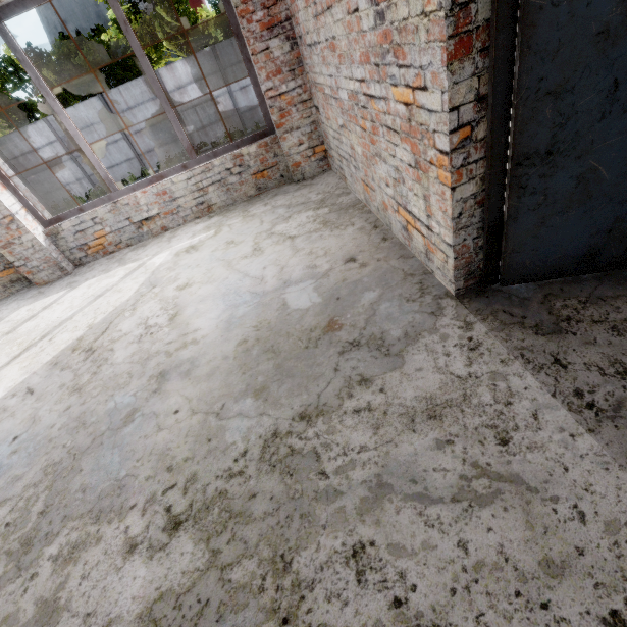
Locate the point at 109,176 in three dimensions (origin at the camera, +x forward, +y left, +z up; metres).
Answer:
(4.85, 3.04, 2.03)

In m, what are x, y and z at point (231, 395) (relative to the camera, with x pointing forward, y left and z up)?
(2.26, 0.57, -0.57)

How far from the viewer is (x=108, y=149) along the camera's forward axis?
1675 cm

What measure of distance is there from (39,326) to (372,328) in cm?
432

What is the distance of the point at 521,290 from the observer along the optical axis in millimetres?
2169

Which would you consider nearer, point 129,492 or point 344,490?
point 344,490

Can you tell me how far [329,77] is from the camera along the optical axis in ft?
10.9

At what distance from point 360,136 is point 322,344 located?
6.65 ft

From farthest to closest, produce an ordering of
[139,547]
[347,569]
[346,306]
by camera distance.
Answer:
[346,306] > [139,547] > [347,569]

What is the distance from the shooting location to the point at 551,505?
130 centimetres

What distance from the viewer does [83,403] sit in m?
2.70

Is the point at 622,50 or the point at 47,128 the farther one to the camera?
the point at 47,128

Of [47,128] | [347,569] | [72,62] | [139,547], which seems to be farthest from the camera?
[72,62]

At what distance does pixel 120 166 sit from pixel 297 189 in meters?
17.0

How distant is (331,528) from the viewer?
1469mm

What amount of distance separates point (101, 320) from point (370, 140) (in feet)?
11.3

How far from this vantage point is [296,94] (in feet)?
14.6

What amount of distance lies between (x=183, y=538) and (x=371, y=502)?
0.98 metres

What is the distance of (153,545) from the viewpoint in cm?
165

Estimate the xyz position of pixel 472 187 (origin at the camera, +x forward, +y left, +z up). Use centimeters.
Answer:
(184, -89, 70)

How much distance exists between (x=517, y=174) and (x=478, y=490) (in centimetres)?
159

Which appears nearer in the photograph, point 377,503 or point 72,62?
point 377,503

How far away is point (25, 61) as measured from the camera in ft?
13.0
